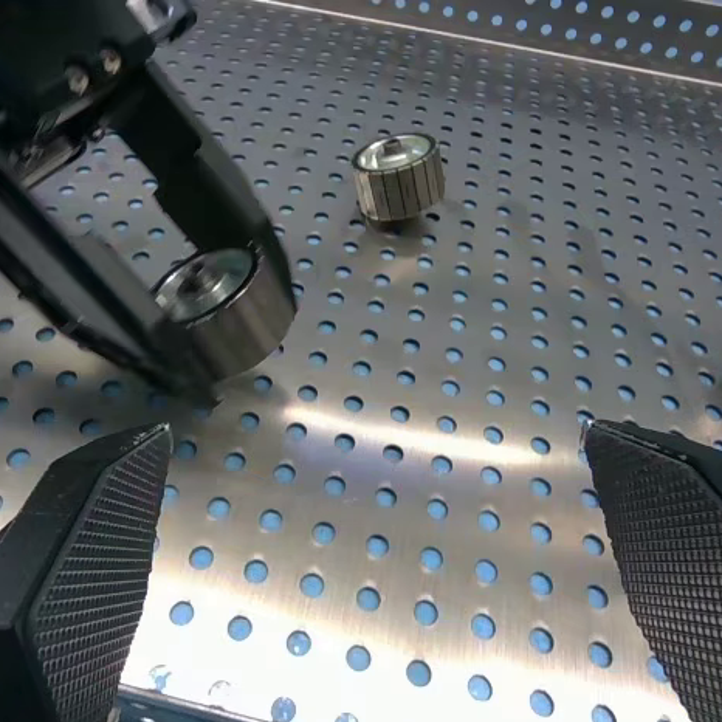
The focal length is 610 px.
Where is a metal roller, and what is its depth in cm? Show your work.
Position in the image: (225, 295)
Opposite edges: (191, 334), (273, 271)
Size in pixels = sqrt((273 - 191)**2 + (334 - 271)**2) = 103 px
Real size ~ 3.2 cm
Distance from the camera = focal length * real size / size in pixels = 610 * 3.2 / 103 = 19.0 cm
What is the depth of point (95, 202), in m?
0.26
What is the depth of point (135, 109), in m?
0.18
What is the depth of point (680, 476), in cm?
7.7
